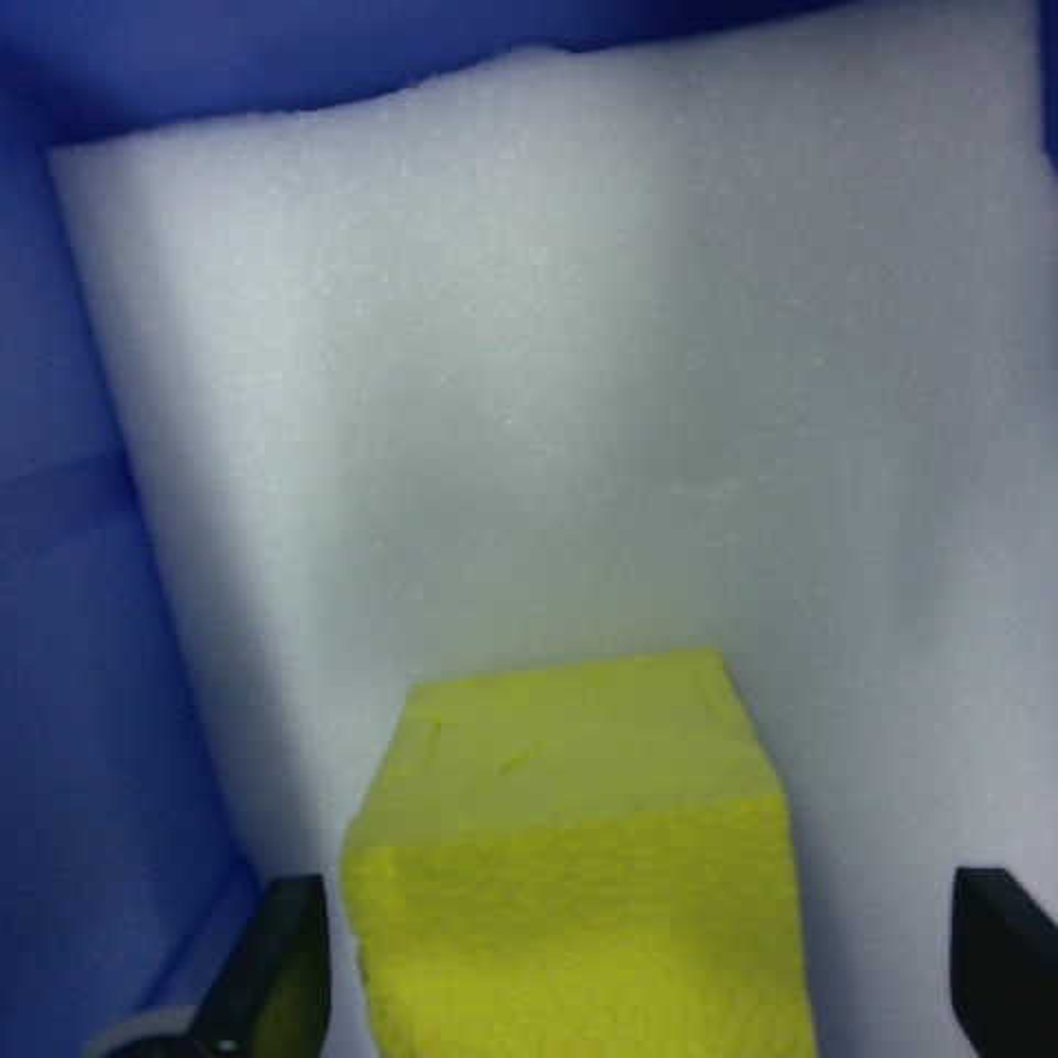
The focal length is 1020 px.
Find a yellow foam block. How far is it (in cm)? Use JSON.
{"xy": [569, 880], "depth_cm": 13.4}
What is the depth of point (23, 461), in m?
0.16
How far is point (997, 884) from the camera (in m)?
0.13
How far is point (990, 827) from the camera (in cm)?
19.3
